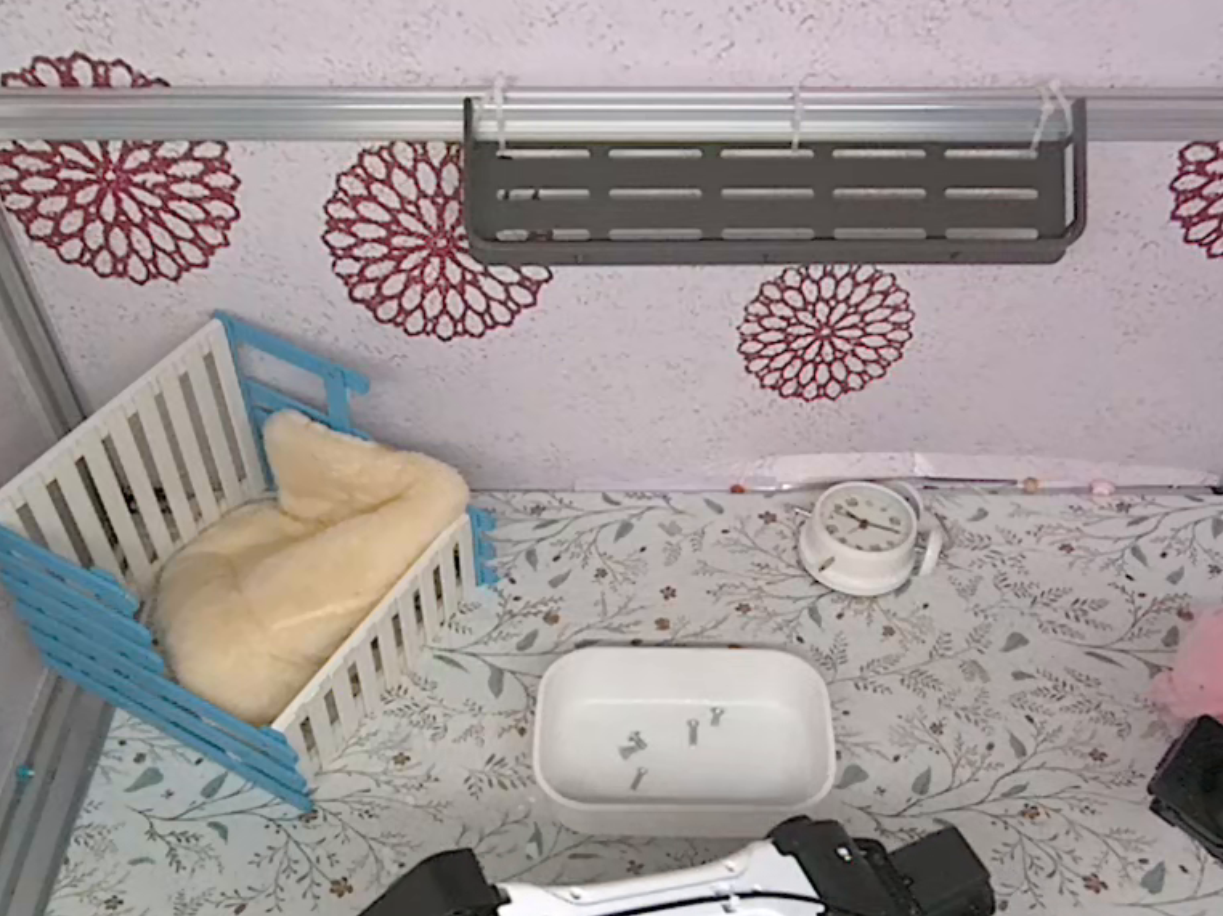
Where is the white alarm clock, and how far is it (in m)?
(864, 536), 1.153 m
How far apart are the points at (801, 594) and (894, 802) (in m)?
0.240
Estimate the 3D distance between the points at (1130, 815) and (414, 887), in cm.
71.6
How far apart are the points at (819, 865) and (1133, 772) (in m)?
0.525
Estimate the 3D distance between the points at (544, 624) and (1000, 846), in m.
0.451
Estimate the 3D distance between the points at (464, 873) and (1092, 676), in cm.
76.7
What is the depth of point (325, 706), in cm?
98.1
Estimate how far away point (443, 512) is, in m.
1.073
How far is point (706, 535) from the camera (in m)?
1.215
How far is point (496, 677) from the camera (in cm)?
109.6
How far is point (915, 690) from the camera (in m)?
1.084
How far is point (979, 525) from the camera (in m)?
1.220
